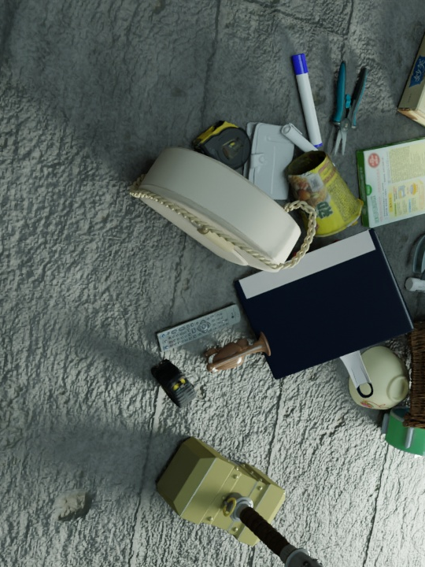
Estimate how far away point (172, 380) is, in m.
1.051
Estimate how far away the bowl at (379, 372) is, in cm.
131.2
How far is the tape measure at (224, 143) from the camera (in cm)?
104.5
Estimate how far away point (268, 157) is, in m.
1.083
